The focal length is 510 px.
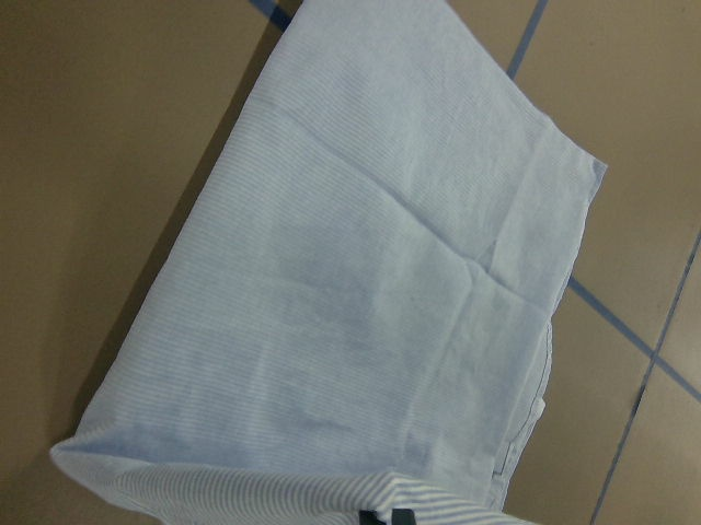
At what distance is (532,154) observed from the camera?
16.69 inches

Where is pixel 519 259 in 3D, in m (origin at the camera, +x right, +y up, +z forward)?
(0.141, 0.005, 0.426)

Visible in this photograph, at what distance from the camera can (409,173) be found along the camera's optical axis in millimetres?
352

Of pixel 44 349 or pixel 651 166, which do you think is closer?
pixel 44 349

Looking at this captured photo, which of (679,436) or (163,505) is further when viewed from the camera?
(679,436)

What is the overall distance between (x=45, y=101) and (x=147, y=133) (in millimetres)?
46

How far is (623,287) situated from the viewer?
54.4 cm

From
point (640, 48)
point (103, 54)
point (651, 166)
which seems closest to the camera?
point (103, 54)

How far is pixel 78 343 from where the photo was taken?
25.4 centimetres

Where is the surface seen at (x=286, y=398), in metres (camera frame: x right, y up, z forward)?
(-0.040, -0.084, 0.320)

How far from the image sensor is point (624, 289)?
21.49 inches

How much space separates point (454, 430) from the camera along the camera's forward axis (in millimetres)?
404

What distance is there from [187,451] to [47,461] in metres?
0.07

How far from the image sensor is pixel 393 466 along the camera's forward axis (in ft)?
1.23

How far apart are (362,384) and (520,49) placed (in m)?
0.29

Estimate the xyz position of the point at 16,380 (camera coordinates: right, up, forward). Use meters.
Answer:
(-0.158, -0.054, 0.241)

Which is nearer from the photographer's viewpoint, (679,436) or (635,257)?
(635,257)

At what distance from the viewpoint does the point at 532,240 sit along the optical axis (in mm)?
434

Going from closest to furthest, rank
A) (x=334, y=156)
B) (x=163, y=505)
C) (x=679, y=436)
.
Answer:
(x=163, y=505) < (x=334, y=156) < (x=679, y=436)

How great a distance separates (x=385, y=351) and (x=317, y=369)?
0.06 meters

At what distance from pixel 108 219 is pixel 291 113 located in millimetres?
117

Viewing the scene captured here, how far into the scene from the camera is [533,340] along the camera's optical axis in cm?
45.8

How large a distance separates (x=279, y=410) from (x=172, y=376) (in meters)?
0.07
